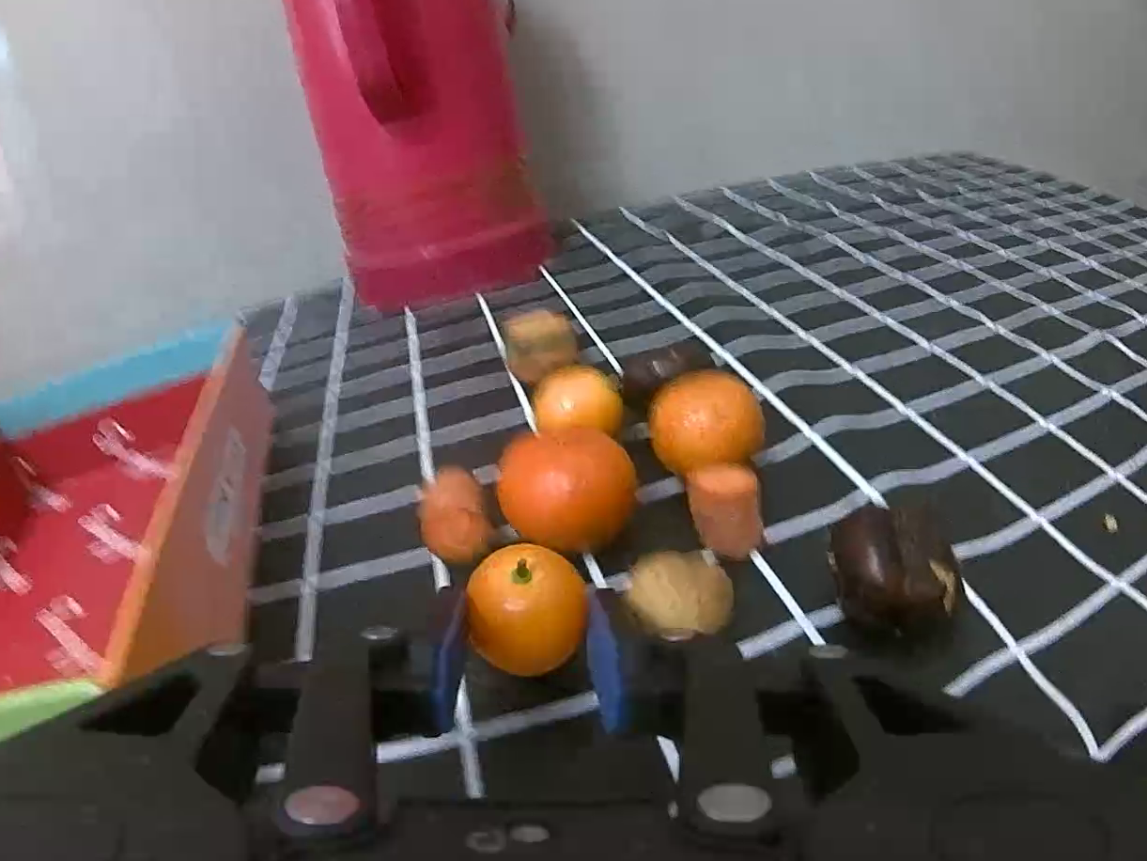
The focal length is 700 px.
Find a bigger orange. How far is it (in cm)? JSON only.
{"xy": [567, 488], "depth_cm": 19.7}
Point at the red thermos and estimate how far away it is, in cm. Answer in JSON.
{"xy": [412, 60], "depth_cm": 36.1}
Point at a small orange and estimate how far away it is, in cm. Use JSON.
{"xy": [527, 607], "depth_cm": 14.0}
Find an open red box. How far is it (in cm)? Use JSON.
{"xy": [13, 554], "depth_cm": 27.0}
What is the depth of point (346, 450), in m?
0.303
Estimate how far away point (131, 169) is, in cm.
47.7
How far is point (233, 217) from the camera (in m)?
0.515
